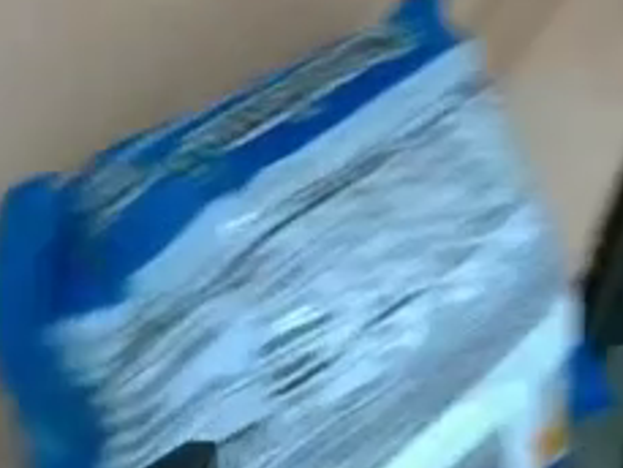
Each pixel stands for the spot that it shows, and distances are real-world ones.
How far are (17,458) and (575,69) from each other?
0.23 meters

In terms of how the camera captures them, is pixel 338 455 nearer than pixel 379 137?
Yes

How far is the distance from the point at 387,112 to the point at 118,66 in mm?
49

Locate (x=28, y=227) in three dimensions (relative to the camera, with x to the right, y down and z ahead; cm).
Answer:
(-3.9, -0.1, 12.4)

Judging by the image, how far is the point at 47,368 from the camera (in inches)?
4.62

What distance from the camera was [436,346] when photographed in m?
0.15

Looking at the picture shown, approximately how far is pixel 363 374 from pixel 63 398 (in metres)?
0.05

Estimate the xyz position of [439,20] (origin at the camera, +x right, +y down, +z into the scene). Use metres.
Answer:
(0.026, -0.043, 0.185)

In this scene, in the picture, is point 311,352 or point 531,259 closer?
point 311,352

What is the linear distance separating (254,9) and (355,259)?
7.2 cm

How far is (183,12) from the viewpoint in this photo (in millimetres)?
176

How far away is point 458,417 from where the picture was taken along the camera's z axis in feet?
0.49

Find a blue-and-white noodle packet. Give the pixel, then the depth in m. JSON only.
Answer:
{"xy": [284, 341], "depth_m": 0.131}

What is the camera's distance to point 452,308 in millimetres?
153

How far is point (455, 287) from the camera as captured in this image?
15.5 cm

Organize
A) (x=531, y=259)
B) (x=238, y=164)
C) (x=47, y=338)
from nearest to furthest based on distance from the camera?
(x=47, y=338)
(x=238, y=164)
(x=531, y=259)

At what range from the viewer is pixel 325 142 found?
14.9 centimetres

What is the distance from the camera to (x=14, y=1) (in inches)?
5.86
